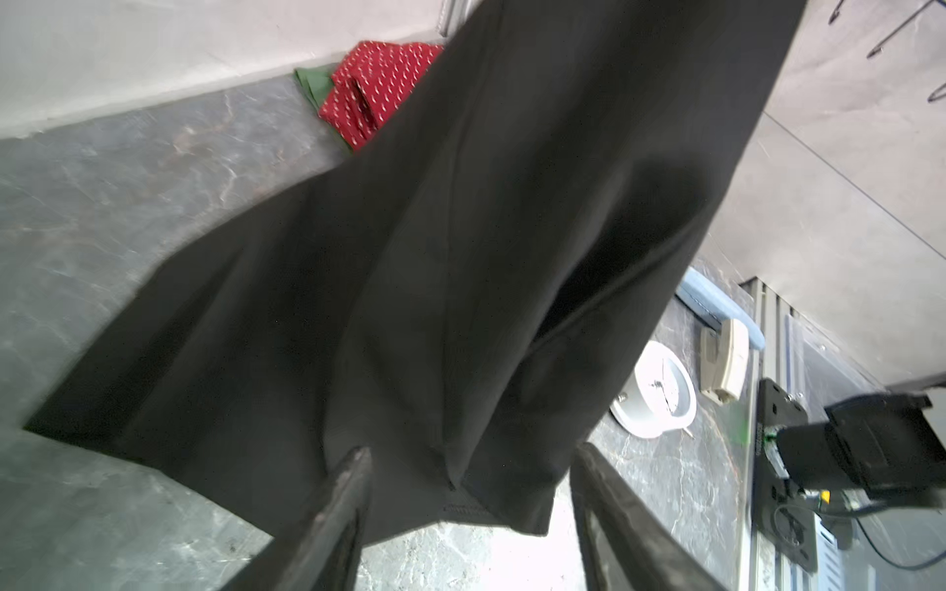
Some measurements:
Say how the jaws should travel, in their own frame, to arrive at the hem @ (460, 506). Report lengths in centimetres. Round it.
left by 1 centimetre, down by 17 centimetres and forward by 9 centimetres
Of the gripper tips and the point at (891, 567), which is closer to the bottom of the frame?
the point at (891, 567)
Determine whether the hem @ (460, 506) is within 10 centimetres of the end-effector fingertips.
no
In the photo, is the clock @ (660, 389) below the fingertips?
no
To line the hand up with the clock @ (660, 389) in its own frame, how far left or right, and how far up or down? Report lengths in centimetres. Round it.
right by 19 centimetres and down by 16 centimetres
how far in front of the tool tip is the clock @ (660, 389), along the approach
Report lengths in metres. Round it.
0.19 metres
